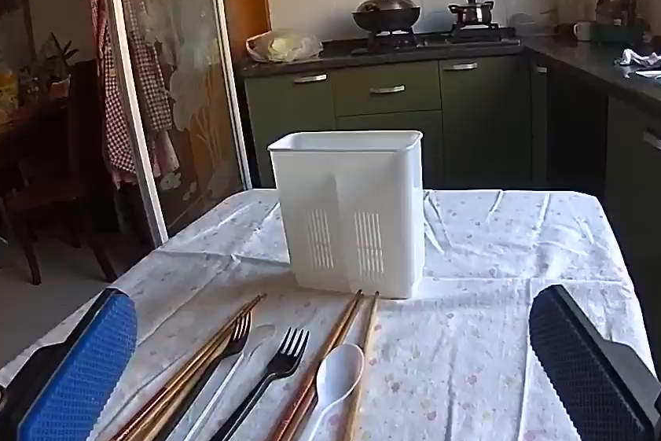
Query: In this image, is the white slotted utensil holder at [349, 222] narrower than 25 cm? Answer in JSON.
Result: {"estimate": true}
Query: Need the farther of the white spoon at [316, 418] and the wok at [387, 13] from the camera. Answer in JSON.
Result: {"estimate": "wok"}
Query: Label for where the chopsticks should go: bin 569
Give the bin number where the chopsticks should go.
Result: Bin 569
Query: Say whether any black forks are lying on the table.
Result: Yes, black forks are lying on the table.
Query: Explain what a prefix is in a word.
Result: A prefix is a group of letters added to the start of a word to change its meaning.
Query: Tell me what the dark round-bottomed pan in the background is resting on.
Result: The wok is resting on the stove.
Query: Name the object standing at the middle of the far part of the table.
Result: A white plastic container with slots
